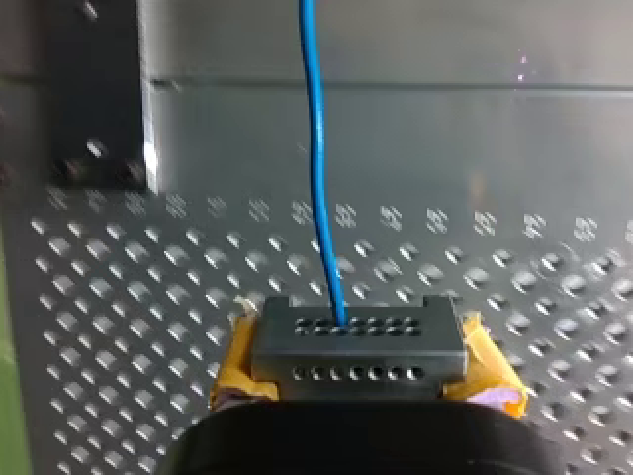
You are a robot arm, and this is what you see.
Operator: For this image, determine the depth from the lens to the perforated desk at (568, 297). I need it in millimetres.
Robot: Approximately 249 millimetres.
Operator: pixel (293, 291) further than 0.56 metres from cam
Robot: no
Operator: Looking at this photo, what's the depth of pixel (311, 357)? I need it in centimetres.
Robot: Somewhere near 11.0 centimetres.
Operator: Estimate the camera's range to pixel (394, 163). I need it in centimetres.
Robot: Depth: 25.2 centimetres.
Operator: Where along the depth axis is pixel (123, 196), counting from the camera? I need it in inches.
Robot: Pixel (123, 196) sits about 11.2 inches away.
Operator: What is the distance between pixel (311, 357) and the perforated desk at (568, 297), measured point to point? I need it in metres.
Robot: About 0.176 metres.
